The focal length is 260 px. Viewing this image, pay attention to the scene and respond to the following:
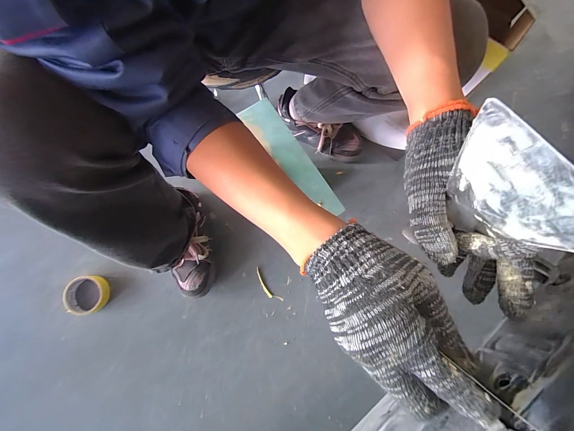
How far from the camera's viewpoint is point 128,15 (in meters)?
0.184

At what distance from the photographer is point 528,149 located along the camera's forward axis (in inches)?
4.85

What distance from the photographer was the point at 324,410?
2.023ft

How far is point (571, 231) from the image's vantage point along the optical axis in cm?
13.2

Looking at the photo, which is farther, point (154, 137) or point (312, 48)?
point (312, 48)

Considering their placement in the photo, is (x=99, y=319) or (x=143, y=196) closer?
(x=143, y=196)

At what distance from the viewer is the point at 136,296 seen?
2.168 feet

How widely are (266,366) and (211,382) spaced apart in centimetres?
13.2

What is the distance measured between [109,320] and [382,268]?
0.712 metres

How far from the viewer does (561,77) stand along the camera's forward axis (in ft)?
2.625

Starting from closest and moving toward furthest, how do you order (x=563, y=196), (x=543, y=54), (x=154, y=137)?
(x=563, y=196)
(x=154, y=137)
(x=543, y=54)

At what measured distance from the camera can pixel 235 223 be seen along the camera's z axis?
69.7cm

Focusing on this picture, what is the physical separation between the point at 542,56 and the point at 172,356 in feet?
4.440

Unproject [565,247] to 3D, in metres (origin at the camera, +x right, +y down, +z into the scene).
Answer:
(0.150, 0.017, 0.142)

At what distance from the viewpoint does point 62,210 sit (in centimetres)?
24.3

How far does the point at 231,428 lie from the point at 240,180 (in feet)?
2.091

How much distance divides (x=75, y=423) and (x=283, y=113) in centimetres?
87.5

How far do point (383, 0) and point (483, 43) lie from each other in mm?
136

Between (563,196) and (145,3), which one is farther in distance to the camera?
(145,3)

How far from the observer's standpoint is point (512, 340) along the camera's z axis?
0.892 feet

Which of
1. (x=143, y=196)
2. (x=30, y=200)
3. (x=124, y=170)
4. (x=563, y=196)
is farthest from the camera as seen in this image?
(x=143, y=196)

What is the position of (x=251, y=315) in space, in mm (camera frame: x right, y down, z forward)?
(-87, 246, 648)

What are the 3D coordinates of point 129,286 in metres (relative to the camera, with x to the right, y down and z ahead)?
(-0.398, 0.179, 0.667)
